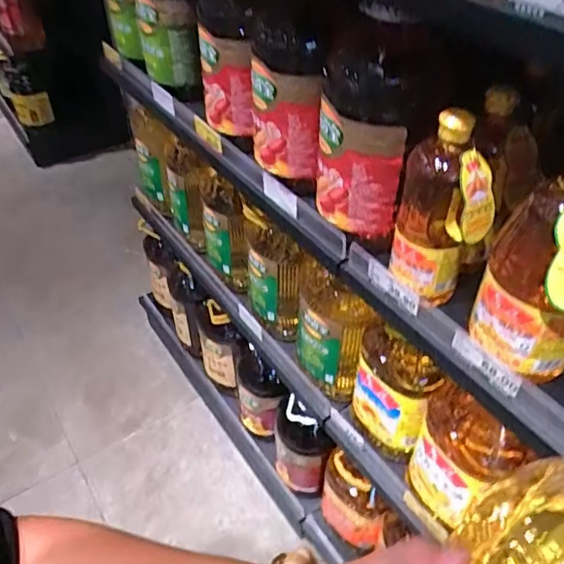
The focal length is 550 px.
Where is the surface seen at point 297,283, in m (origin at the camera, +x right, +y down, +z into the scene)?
(0.031, 0.004, 1.128)

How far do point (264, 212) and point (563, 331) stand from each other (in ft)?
2.07

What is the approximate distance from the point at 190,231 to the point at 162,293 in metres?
0.39

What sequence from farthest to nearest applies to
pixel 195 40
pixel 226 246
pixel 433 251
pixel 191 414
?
pixel 191 414 > pixel 226 246 > pixel 195 40 > pixel 433 251

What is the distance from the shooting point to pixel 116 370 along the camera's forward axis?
1.90 meters

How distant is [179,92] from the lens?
1243mm

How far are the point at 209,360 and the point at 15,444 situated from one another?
2.612 feet

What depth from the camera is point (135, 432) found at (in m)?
1.67

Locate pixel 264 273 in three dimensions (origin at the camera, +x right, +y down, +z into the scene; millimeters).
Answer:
(-36, -17, 1115)

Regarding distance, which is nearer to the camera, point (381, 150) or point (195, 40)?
point (381, 150)

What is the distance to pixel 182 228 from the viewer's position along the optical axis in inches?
58.44

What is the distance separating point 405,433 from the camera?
3.031 feet

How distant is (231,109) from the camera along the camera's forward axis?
0.98 m

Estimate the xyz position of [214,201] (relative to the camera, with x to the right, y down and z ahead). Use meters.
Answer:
(-0.154, -0.183, 1.260)

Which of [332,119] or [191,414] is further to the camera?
[191,414]

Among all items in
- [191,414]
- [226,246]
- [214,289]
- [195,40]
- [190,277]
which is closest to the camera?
[195,40]

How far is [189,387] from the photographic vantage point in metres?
1.79

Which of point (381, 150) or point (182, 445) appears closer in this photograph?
point (381, 150)

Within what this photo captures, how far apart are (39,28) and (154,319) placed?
3.803 feet

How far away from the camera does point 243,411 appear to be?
1.41 m

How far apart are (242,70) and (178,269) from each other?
81.5 centimetres

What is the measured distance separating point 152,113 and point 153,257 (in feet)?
1.50

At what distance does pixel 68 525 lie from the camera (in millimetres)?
376
